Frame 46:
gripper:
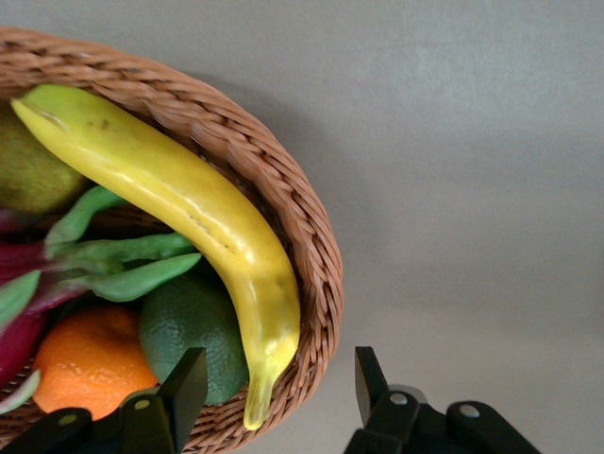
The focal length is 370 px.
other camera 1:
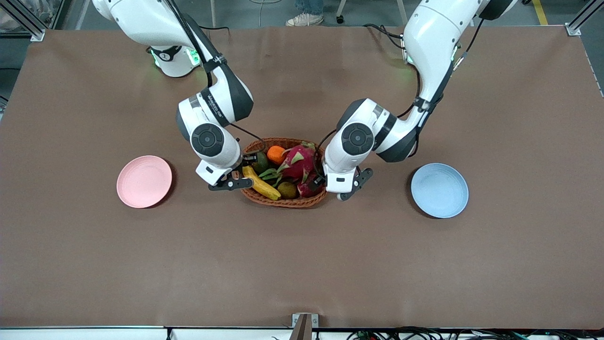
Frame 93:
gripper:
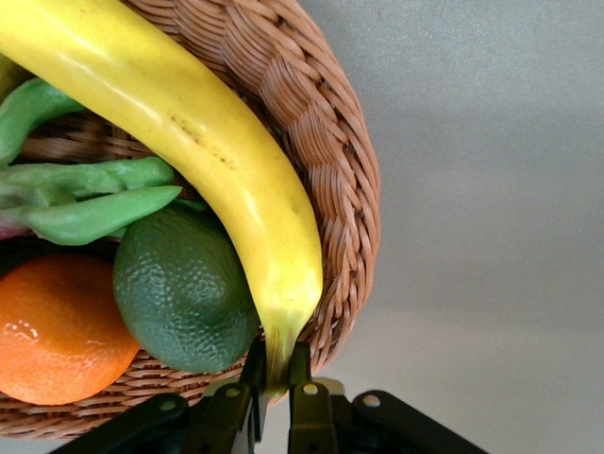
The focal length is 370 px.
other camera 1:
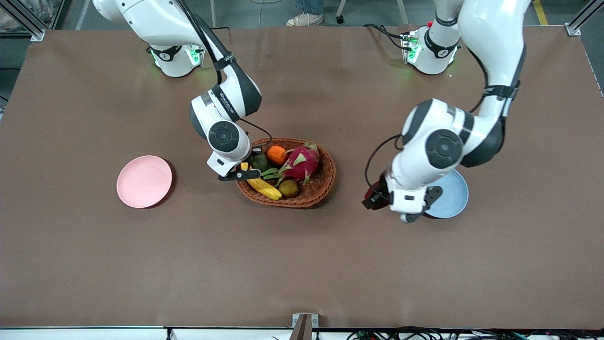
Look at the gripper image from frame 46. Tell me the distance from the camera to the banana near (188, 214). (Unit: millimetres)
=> Its depth is about 183mm.
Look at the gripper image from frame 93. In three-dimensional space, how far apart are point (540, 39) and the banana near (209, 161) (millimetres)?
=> roughly 178mm
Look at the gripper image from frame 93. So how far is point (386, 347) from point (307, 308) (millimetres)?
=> Just about 136mm.
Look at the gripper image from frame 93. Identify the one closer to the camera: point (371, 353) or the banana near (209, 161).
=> The banana near (209, 161).
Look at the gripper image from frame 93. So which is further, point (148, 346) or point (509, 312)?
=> Point (509, 312) sits farther back.
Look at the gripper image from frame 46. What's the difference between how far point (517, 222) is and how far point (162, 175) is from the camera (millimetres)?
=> Roughly 75mm.
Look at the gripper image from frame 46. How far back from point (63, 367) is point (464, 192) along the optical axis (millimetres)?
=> Something like 48mm.
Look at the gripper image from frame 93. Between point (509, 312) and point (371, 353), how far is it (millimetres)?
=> Somewhere around 101mm.
